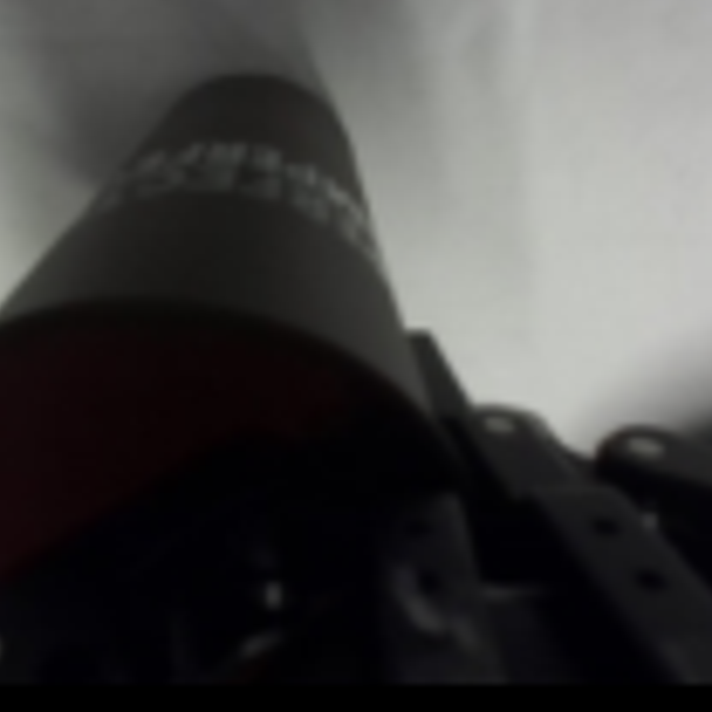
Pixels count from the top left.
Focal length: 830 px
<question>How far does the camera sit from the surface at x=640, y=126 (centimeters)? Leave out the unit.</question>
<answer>24.6</answer>
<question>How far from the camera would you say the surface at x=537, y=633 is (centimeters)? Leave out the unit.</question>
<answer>9.1</answer>
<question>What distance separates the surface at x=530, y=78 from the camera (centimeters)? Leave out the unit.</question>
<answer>23.0</answer>
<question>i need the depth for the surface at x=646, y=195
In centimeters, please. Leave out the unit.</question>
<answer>25.9</answer>
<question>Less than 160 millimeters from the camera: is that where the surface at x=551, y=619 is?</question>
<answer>yep</answer>
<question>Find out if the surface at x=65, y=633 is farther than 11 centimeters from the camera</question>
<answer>nope</answer>
